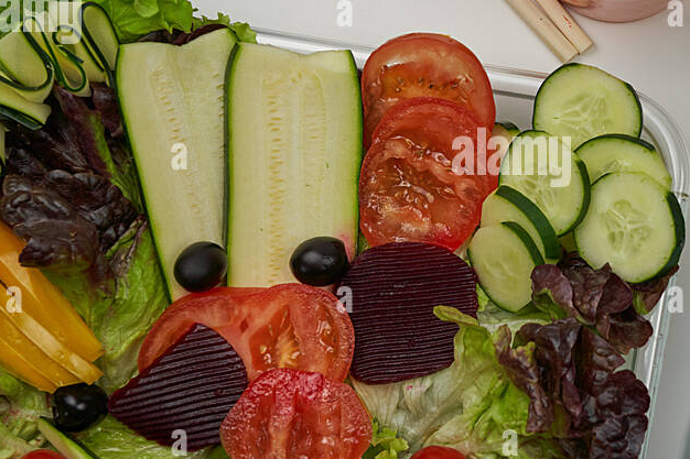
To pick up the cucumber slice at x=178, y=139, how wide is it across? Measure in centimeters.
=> About 3.6 centimeters across.
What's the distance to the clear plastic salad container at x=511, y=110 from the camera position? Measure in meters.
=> Around 0.610 meters.
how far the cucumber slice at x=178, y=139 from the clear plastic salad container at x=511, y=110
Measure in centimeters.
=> Looks like 13.4 centimeters.
